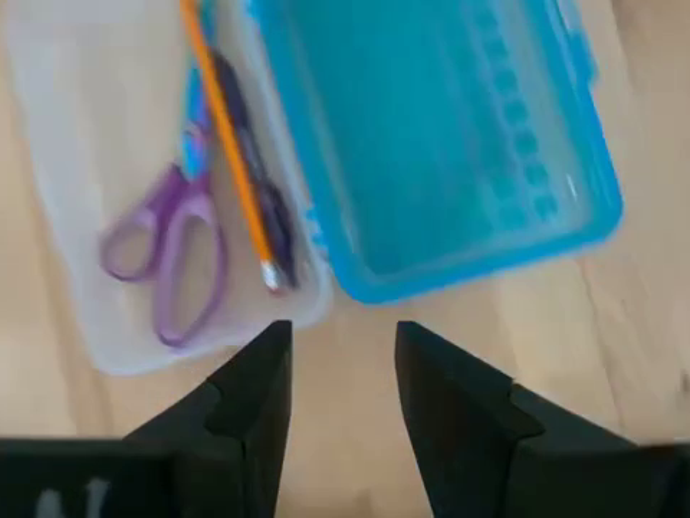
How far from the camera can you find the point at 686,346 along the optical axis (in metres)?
0.258

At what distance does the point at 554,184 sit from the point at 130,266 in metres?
0.242

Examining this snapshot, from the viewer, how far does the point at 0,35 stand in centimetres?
27.0

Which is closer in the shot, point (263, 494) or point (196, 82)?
point (263, 494)

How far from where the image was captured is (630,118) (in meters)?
0.261

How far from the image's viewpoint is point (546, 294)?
260 mm

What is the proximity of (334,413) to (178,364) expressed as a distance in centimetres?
9.4

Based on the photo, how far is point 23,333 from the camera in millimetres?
267

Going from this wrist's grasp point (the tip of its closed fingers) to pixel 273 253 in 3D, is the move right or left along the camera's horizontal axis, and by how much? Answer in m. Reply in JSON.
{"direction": "left", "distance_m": 0.040}

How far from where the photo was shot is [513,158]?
0.261m

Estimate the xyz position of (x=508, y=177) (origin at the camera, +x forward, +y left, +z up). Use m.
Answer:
(0.261, -0.087, 0.044)

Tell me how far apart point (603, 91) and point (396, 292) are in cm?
15.4

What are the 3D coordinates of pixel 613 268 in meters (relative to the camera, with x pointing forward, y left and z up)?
(0.260, -0.141, -0.005)

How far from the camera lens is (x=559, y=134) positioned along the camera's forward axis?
0.260 m

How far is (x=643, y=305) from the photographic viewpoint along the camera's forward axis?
0.850ft

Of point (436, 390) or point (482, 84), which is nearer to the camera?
point (436, 390)

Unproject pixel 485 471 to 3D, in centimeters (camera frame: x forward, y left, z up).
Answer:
(6.8, -2.0, -3.0)

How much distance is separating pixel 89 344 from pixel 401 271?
189mm

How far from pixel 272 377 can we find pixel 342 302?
19.0cm

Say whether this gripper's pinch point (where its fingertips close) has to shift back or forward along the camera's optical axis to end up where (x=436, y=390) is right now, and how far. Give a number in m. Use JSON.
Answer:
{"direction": "back", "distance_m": 0.027}

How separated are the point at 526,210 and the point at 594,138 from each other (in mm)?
52

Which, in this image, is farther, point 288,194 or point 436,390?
point 288,194

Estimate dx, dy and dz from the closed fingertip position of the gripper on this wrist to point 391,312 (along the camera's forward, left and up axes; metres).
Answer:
(0.152, -0.025, -0.011)

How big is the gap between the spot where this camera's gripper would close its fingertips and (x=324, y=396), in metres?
0.164

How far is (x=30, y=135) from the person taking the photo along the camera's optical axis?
26.9 centimetres
